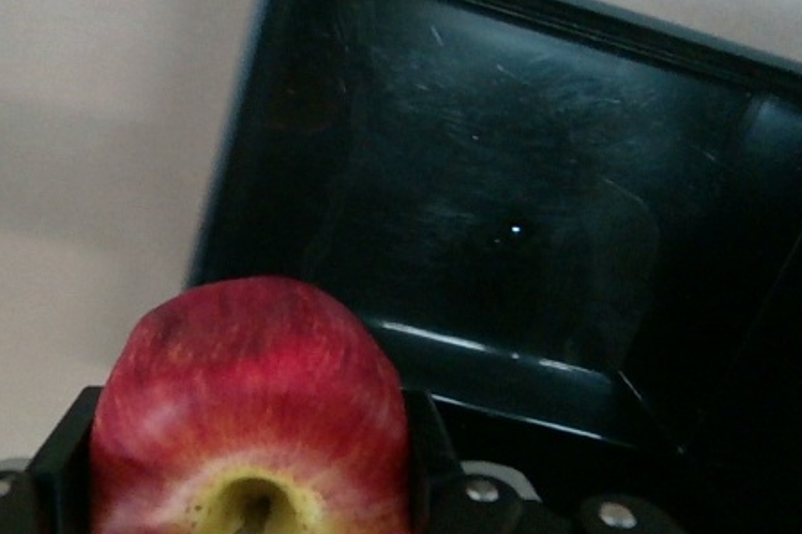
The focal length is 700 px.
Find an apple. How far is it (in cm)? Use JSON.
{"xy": [251, 432], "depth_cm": 12.2}
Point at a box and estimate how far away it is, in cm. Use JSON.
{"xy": [586, 208], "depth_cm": 36.7}
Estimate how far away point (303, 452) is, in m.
0.123
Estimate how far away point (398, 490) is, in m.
0.130
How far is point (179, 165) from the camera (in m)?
0.365
